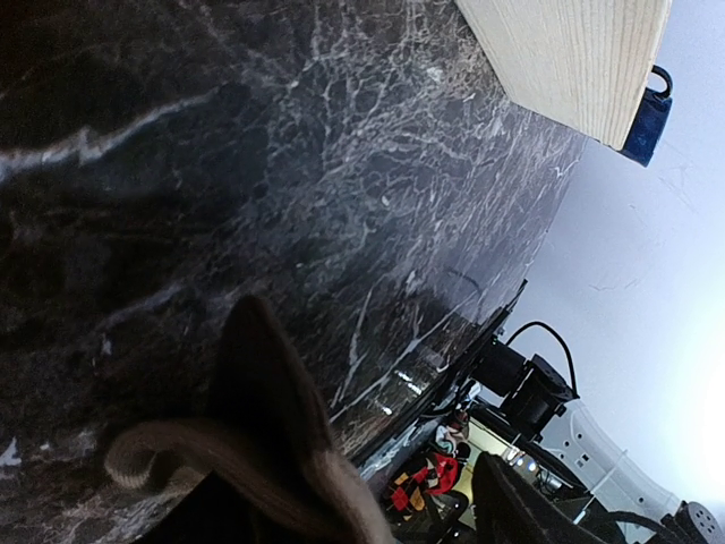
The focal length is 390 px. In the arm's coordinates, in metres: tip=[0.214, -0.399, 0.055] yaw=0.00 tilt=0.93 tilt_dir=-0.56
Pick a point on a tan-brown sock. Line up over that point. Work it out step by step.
Tan-brown sock: at (215, 448)
Where the gripper would land: (252, 381)
Error right in the picture ≈ -0.020 m
Error up in the picture ≈ 0.022 m (measured parallel to the ground, though from here the point appears below the landing spot)
Picture right, in the arm's axes = (cos(yaw), sin(yaw)) = (cos(0.00), sin(0.00)) = (1.000, 0.000)
Picture up, in the arm's axes = (-sin(yaw), cos(yaw)) = (0.000, 1.000)
Move = error right · picture right + error up · picture up = -0.020 · (1.000, 0.000) + 0.022 · (0.000, 1.000) = (-0.020, 0.022) m
Target = tip + move = (0.214, -0.399) + (-0.020, 0.022) = (0.194, -0.377) m
Distance to move = √((-0.020)² + 0.022²) = 0.030 m
Lined up before moving (within 0.02 m)? 0.030 ≥ 0.02, so no
